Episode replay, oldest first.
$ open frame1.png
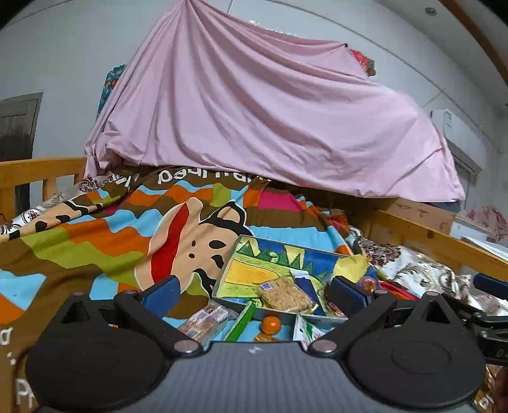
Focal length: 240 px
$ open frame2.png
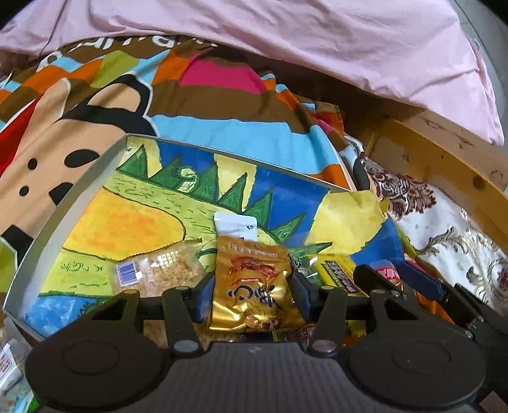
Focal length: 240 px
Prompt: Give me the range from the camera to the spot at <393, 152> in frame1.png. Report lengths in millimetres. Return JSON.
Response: {"value_mm": 764}

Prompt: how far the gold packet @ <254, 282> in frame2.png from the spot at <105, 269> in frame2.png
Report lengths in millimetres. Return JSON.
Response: {"value_mm": 128}

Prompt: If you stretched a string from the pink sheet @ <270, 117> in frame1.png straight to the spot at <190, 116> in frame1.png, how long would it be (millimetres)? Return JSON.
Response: {"value_mm": 306}

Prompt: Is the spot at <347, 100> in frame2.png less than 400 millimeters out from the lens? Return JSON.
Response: {"value": false}

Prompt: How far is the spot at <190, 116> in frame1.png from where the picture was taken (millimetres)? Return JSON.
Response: {"value_mm": 819}

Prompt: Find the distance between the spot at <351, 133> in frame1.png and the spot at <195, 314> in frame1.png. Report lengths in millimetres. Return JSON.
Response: {"value_mm": 763}

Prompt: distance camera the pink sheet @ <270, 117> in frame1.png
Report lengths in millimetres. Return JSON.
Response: {"value_mm": 793}

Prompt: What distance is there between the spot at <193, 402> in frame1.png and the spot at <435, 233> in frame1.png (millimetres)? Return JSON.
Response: {"value_mm": 742}

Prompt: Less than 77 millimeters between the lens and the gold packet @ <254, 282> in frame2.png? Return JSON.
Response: {"value": false}

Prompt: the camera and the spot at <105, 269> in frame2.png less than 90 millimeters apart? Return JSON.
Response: {"value": false}

